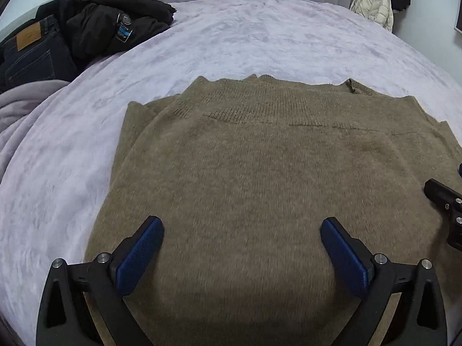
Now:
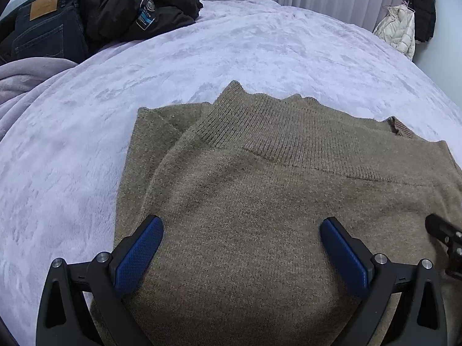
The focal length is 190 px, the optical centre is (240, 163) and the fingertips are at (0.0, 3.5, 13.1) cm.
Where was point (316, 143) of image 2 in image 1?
[264, 106]
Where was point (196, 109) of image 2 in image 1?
[170, 100]
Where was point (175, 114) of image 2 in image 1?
[155, 106]
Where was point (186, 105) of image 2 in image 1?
[163, 98]
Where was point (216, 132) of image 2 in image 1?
[185, 108]
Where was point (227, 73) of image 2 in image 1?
[196, 68]
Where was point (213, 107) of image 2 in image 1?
[182, 95]
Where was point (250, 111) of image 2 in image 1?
[211, 92]
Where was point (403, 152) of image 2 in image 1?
[358, 106]
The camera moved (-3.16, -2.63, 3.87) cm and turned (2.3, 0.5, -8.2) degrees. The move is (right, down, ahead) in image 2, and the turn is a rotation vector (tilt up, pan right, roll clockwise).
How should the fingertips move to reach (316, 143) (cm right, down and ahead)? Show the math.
In image 1: (264, 106)
Lens distortion: small
Without the rotation = (264, 106) rotated by (-2.3, -0.5, 8.2) degrees = (269, 118)
Parallax in x = 269 - 316 = -47 px
Pixels from centre = 269 - 240 = 29 px
Depth = (focal length × move right - pixels from centre × move ahead) / parallax = (190 × (-3.16) - 29 × 3.87) / (-47) = (-600.4 - 112.23) / (-47) = -712.63 / (-47) = 15.2 cm
Right of the camera ≈ 6.4 cm
Down from the camera ≈ -1.7 cm
From the fingertips = (right, down, depth) - fingertips = (6.4, -1.7, 15.2) - (0.0, 3.5, 13.1) = (6.4, -5.2, 2.1) cm
Is that point where the fingertips would close? no
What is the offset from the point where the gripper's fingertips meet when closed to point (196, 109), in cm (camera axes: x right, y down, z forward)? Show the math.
In image 1: (170, 100)
Lens distortion: too large to triangulate
Depth ≈ 15.4 cm
Right of the camera ≈ -3.8 cm
Down from the camera ≈ -4.6 cm
From the fingertips = (right, down, depth) - fingertips = (-3.8, -4.6, 15.4) - (0.0, 3.5, 13.1) = (-3.8, -8.1, 2.3) cm
Is that point where the fingertips would close? no
